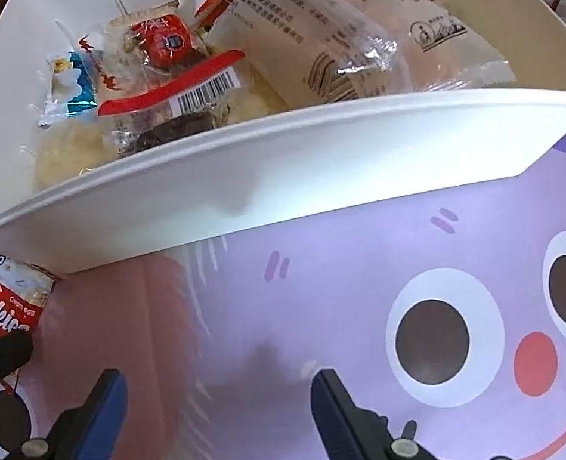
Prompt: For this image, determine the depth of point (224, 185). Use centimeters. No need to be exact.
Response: I'd say 13 centimeters.

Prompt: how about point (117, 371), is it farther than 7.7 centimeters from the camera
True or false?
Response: true

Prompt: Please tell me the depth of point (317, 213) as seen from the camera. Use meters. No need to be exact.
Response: It's about 0.18 meters away.

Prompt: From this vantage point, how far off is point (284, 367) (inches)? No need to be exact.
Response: It's roughly 6 inches from the lens.

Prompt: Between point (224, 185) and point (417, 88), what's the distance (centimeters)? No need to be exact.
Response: Roughly 8 centimeters in a straight line.

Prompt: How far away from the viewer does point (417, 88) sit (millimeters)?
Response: It's 125 millimeters away.

